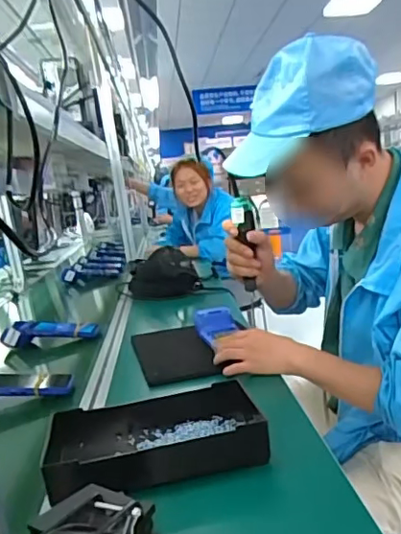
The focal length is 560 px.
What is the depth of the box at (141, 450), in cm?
71.0
